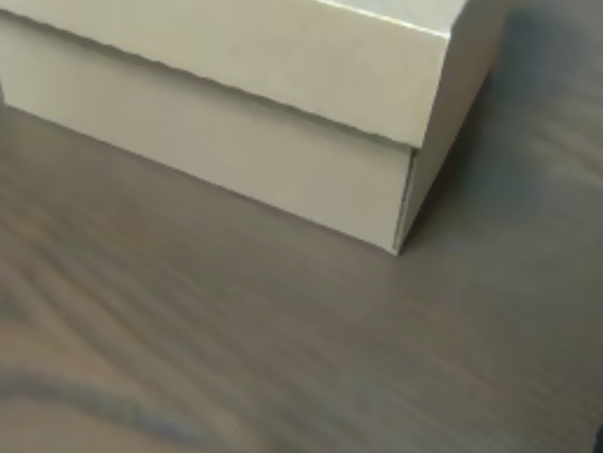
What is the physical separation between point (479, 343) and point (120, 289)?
0.127m

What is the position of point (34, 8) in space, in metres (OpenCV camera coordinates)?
(-0.099, -0.081, 0.271)

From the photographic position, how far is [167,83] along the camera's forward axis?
277 mm

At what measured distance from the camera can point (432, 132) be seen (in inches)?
9.82

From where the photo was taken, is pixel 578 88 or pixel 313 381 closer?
pixel 313 381

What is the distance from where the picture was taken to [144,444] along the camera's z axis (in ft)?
0.776

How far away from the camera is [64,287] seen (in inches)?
10.78

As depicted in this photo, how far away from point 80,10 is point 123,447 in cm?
14.9

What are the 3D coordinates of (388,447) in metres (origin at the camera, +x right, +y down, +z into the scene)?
(0.026, 0.067, 0.241)

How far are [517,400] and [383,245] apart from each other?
7.1 centimetres

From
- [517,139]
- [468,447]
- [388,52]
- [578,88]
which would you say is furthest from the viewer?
[578,88]

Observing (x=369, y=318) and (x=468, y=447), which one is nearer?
(x=468, y=447)

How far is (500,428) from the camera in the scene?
248 millimetres

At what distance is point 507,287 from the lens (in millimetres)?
285

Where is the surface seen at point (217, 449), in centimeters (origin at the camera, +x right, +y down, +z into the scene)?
(-2.7, 6.8, 23.7)

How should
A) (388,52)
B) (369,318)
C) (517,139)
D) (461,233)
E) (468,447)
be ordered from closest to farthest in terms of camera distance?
(388,52)
(468,447)
(369,318)
(461,233)
(517,139)

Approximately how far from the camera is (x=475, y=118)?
1.135 feet

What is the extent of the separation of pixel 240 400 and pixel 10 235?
4.51 inches

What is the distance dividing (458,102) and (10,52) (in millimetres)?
182

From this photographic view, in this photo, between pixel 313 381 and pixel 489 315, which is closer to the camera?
pixel 313 381

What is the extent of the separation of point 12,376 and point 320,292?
11.0 cm

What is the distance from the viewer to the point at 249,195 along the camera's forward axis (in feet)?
0.997

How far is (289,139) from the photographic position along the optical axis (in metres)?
0.267
